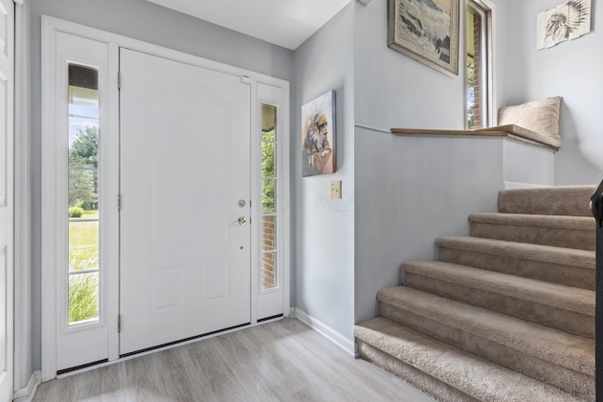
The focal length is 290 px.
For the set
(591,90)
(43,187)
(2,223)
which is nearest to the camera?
(2,223)

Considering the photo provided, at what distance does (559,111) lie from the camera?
300cm

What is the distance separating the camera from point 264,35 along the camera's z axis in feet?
7.85

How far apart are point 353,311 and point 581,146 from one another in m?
2.86

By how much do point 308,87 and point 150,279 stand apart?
1891 millimetres

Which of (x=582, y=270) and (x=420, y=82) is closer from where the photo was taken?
(x=582, y=270)

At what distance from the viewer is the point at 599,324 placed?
41.3 inches

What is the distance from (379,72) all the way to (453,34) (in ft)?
4.06

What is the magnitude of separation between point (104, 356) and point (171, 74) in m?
1.91

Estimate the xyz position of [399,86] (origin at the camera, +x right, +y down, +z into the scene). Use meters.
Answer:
(0.76, -0.88, 2.28)

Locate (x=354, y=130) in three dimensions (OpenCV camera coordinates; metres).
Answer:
(0.36, -0.48, 1.99)

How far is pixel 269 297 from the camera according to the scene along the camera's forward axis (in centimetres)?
249

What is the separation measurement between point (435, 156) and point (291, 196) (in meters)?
1.21

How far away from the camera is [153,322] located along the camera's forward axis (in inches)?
78.7

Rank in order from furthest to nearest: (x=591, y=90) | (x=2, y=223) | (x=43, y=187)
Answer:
(x=591, y=90), (x=43, y=187), (x=2, y=223)

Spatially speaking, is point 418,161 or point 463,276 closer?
point 463,276

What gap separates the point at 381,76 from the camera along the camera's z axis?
215cm

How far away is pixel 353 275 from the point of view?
1.99 meters

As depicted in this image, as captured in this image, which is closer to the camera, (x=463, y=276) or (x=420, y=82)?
(x=463, y=276)

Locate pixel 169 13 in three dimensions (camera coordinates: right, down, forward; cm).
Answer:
(-93, -132, 207)

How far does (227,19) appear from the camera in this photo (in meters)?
2.19

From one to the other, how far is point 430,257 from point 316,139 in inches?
49.9

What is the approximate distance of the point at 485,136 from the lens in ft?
7.76
